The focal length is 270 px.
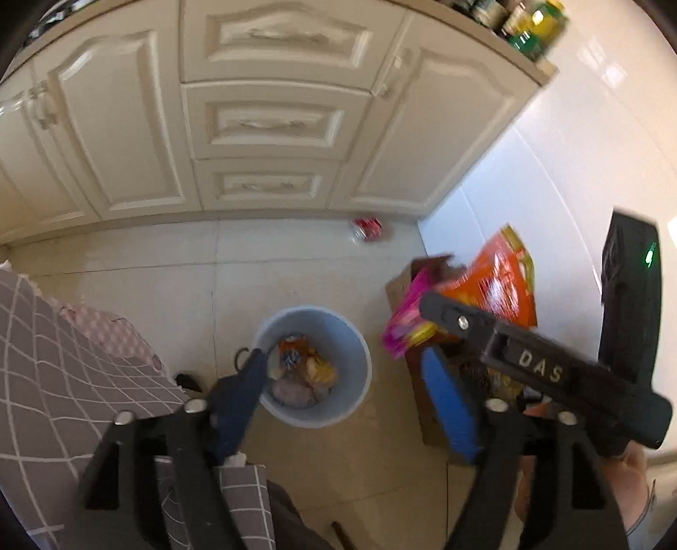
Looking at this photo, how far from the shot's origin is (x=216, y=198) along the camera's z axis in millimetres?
724

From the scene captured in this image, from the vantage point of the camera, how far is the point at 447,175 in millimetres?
769

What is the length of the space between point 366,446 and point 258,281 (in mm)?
606

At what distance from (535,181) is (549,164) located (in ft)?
0.213

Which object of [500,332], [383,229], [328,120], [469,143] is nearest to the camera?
[500,332]

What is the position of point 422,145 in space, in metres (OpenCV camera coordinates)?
(0.227, -0.354, 0.643)

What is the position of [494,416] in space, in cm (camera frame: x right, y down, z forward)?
(5.0, 4.5, 6.7)

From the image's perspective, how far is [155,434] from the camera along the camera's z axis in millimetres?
59

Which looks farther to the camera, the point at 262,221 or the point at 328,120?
the point at 262,221

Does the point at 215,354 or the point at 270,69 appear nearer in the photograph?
the point at 270,69

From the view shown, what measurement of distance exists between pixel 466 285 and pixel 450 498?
75.0cm

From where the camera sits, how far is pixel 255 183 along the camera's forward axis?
2.313 feet

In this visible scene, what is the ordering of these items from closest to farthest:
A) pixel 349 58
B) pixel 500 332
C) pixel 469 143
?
1. pixel 500 332
2. pixel 349 58
3. pixel 469 143

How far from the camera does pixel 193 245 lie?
791 millimetres

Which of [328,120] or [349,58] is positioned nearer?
[349,58]

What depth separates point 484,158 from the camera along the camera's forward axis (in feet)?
2.222

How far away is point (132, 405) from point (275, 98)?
57.2 centimetres

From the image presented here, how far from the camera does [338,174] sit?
72.6cm

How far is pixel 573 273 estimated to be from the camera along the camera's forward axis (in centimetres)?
43.4

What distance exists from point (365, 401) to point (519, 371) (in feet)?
2.416

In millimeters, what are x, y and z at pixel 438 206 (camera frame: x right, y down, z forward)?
(370, -259, 931)

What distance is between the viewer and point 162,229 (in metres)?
0.778

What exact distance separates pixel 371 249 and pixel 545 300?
2.004 ft
